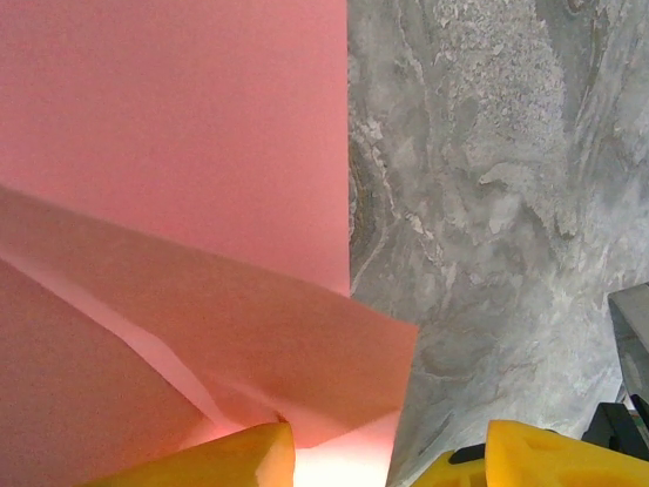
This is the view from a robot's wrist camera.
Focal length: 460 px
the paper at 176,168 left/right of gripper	left
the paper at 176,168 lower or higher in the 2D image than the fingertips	higher
